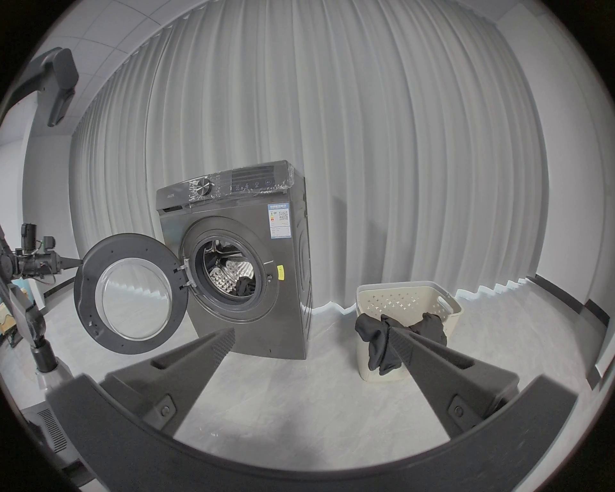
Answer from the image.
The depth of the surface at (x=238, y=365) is 67 centimeters.
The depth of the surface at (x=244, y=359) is 71 centimeters.
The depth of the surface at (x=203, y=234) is 58 centimeters.
